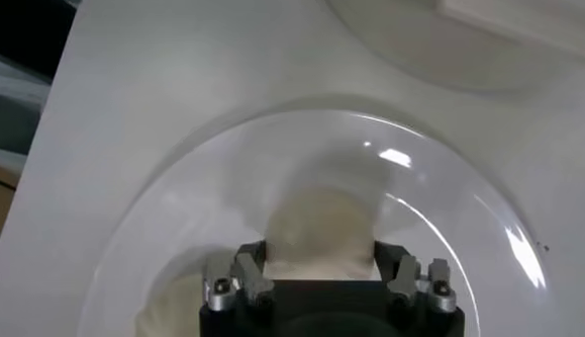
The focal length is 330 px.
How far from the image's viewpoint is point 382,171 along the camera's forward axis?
0.244 meters

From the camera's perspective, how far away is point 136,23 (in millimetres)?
275

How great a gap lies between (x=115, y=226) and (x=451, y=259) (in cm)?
25.2

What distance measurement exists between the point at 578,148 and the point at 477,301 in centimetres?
15.4

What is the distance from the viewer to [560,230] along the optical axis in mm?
253

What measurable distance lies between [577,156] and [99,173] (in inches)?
15.02

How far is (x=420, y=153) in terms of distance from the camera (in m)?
0.239

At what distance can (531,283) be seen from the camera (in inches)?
9.17

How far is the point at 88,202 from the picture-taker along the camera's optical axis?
251 mm

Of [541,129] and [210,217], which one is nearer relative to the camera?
[210,217]

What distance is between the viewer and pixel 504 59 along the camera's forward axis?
10.58 inches

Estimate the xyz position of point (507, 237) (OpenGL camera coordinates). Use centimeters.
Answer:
(15.8, -5.1, -23.6)

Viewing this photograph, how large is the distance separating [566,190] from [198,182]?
0.949 ft

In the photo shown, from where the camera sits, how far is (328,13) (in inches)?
10.98

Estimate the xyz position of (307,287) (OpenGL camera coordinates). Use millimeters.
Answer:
(8, -59, -164)

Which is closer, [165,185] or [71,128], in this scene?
[165,185]
